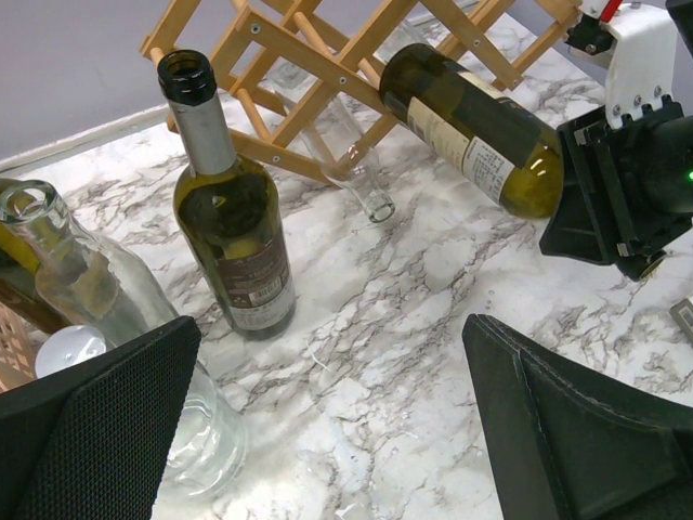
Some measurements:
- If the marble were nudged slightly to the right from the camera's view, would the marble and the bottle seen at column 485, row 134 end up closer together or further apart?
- Closer together.
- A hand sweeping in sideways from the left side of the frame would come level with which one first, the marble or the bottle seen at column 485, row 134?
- The marble.
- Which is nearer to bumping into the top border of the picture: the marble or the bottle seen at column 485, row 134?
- The bottle.
